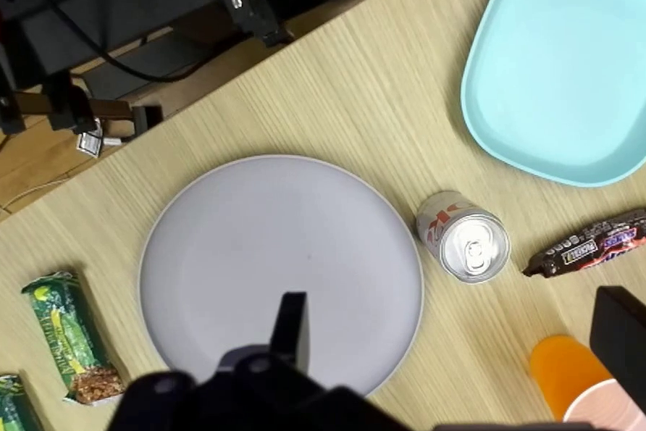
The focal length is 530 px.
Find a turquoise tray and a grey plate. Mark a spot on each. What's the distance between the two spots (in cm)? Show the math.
Turquoise tray: pixel (579, 89), depth: about 46.9 cm
Grey plate: pixel (282, 249), depth: about 49.4 cm
Offset in the image plane: about 30.3 cm
Depth offset = 49.4 - 46.9 = 2.5 cm
Straight-line distance = sqrt(offset in the image plane^2 + depth offset^2) = sqrt(30.3^2 + 2.5^2) = 30.4 cm
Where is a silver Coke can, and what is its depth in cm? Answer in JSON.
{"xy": [463, 237], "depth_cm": 39.5}
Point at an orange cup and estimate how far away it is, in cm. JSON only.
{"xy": [564, 371], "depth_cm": 46.8}
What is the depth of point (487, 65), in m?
0.460
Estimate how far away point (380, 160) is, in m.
0.480
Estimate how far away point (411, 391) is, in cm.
54.5
